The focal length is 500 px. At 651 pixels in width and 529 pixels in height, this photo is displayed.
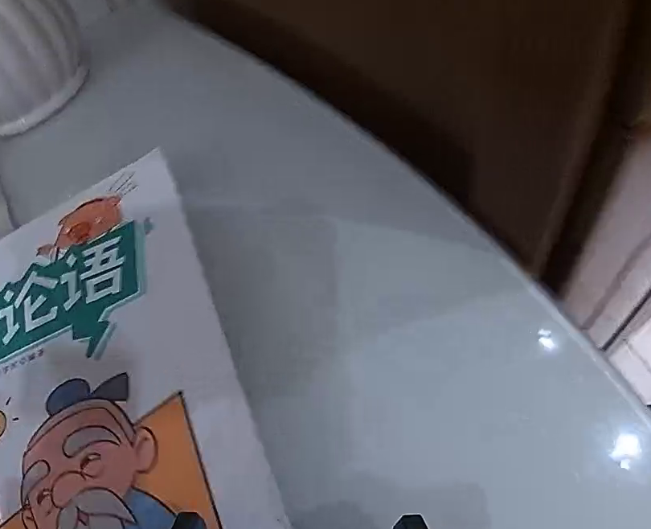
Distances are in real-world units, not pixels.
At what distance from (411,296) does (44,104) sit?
23.2 centimetres

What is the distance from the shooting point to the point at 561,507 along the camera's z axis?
107 mm

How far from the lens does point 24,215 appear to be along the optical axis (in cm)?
19.2

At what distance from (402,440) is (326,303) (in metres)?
0.046

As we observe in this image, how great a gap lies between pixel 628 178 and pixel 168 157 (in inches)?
6.45

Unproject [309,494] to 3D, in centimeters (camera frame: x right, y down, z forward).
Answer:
(-0.4, 5.8, 11.6)

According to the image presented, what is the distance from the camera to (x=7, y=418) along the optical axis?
5.33 inches

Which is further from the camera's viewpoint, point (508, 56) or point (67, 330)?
point (67, 330)

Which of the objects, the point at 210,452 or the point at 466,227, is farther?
the point at 466,227

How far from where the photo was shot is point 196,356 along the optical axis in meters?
0.140

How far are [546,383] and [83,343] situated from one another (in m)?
0.143

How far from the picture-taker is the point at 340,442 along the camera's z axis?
0.405ft

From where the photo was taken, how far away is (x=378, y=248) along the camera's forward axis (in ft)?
0.510

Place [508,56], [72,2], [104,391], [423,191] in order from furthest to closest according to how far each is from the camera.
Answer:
[72,2] > [423,191] > [104,391] > [508,56]

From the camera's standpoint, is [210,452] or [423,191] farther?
[423,191]

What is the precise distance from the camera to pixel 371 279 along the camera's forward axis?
14.9 cm

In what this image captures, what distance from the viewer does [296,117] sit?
0.642 ft

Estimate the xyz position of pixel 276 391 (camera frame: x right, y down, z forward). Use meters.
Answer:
(-0.014, 0.035, 0.133)

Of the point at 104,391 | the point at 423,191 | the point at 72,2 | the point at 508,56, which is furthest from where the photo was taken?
the point at 72,2

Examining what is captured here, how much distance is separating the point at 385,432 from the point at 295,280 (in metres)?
0.054

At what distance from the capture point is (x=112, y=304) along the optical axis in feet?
0.506

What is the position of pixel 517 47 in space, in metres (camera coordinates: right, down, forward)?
(0.045, -0.055, 0.106)

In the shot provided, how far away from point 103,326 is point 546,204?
0.141 meters
